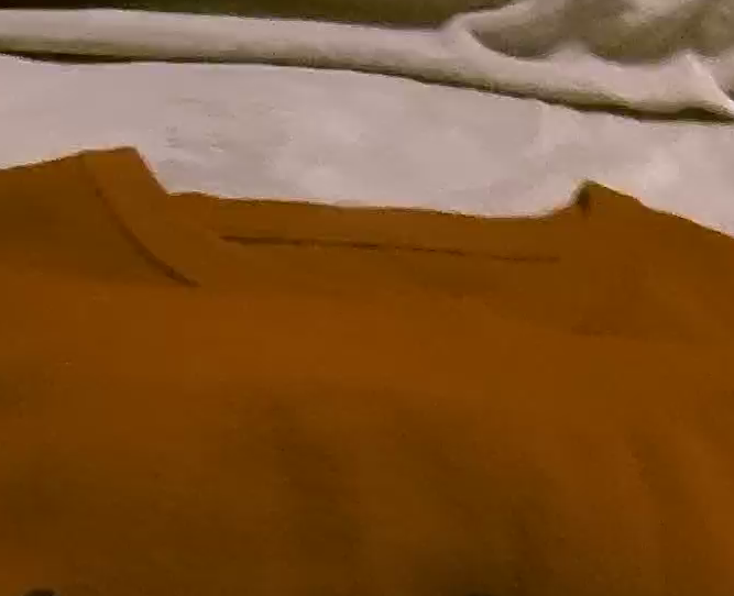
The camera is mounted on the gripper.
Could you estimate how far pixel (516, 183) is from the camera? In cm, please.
Pixel (516, 183) sits 33.3 centimetres from the camera.
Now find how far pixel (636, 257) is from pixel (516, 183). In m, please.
The direct distance between pixel (516, 183) and pixel (636, 257) works out to 0.063 metres.
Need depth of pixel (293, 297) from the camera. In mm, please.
Pixel (293, 297) appears at a camera distance of 236 millimetres.
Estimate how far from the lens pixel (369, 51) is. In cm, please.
Pixel (369, 51) lies at roughly 38.2 centimetres from the camera.
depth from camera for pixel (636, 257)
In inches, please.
In this image, the depth of pixel (636, 257) is roughly 11.5 inches.
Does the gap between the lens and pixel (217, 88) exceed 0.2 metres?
Yes.
